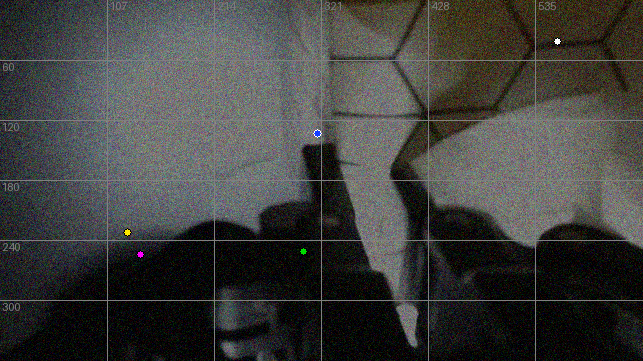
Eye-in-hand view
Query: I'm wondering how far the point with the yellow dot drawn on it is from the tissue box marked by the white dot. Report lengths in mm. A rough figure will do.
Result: Approx. 218 mm
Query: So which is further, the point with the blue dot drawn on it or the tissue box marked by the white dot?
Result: The point with the blue dot drawn on it
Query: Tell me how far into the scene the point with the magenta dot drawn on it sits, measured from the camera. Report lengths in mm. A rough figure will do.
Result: Approx. 315 mm
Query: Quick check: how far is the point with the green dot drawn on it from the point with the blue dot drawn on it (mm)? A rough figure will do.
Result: Approx. 61 mm
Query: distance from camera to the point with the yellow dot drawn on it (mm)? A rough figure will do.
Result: Approx. 308 mm
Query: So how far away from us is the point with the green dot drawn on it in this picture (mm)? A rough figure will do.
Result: Approx. 123 mm
